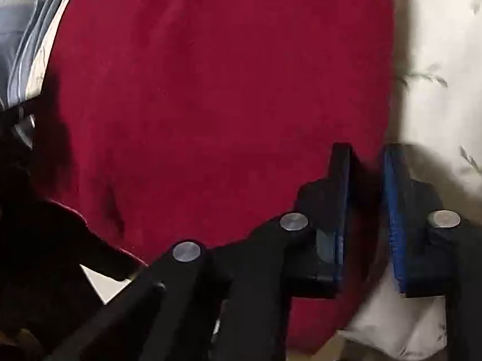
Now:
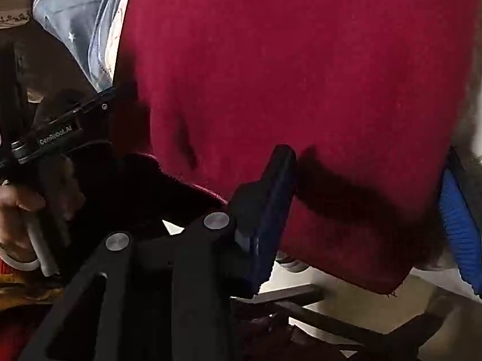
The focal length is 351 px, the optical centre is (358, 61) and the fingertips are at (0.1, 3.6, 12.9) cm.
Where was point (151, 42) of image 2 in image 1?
[75, 96]
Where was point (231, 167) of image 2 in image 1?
[155, 238]
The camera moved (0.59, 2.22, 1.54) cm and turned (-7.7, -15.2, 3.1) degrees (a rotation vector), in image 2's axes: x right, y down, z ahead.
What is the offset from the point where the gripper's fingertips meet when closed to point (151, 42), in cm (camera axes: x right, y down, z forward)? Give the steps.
Same point in image 1: (75, 96)
Lens distortion: too large to triangulate
Depth ~ 24.0 cm
Right of the camera ~ -16.2 cm
Down from the camera ~ -1.5 cm
From the fingertips = (right, down, depth) - fingertips = (-16.2, -1.5, 24.0) - (0.1, 3.6, 12.9) = (-16.3, -5.1, 11.1) cm
Is that point where the fingertips would close? no
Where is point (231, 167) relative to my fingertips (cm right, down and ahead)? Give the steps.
Same point in image 1: (155, 238)
Lens distortion: too large to triangulate
Depth ~ 16.0 cm
Right of the camera ~ -6.3 cm
Down from the camera ~ 5.2 cm
From the fingertips = (right, down, depth) - fingertips = (-6.3, 5.2, 16.0) - (0.1, 3.6, 12.9) = (-6.4, 1.6, 3.1) cm
Is that point where the fingertips would close? no
